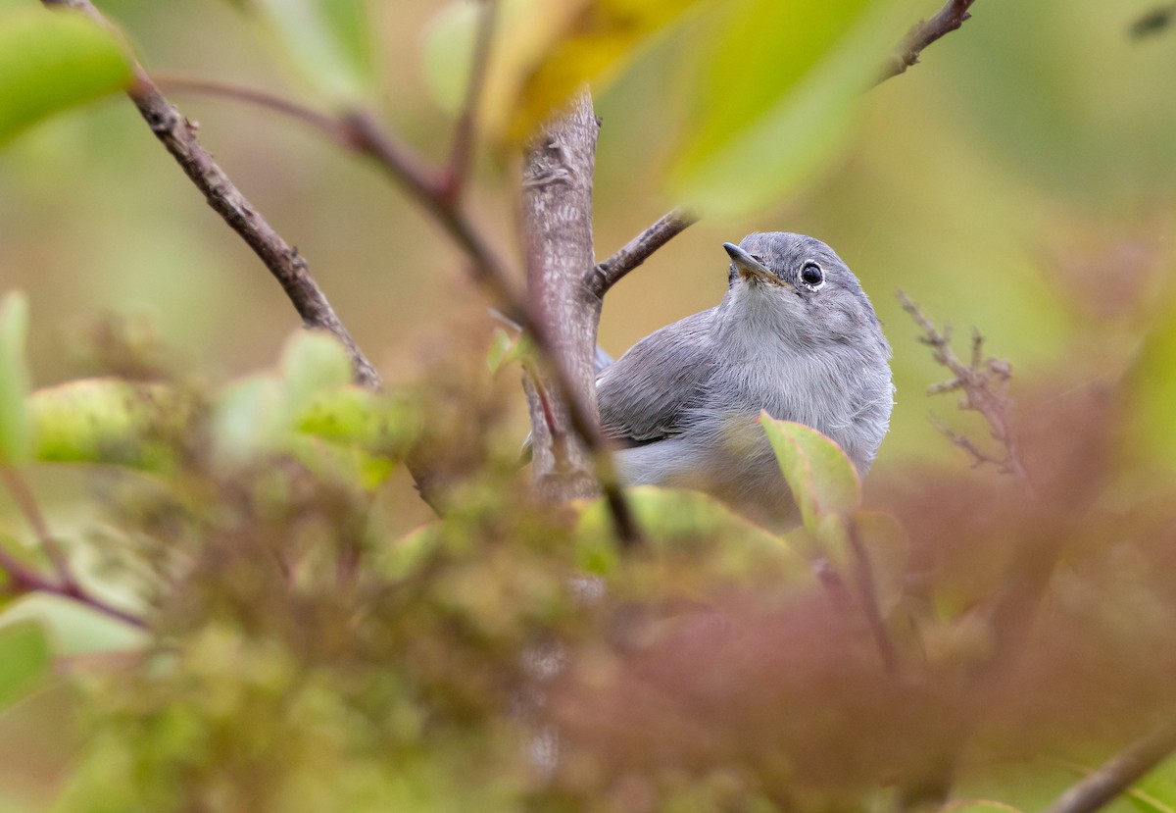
true distance point x=1085, y=440 to the blue-gray gnatcatcher near x=749, y=371: 200 millimetres.
depth at the blue-gray gnatcatcher: 297 millimetres.
point x=291, y=218/point x=400, y=647 closer to camera: Point x=400, y=647.
point x=710, y=187 distance from viewpoint: 97 millimetres.
